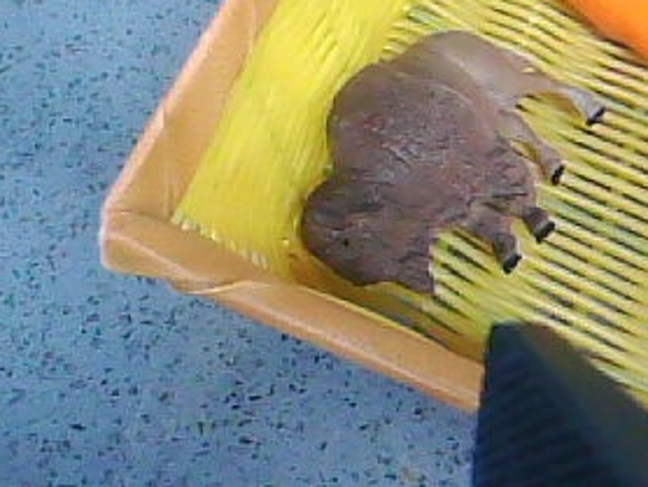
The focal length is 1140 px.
- am i right that the yellow basket at (257, 33) is further from camera than pixel (164, 311)
(yes/no)
= No
- Depth of pixel (423, 89) from the viewer in m?
= 0.294
- Quick one: depth of pixel (630, 369) in m?
= 0.296
- Find the depth of pixel (353, 413). (Unit: m)
= 0.299
- Which is further off, pixel (178, 231) or pixel (348, 203)?
= pixel (348, 203)
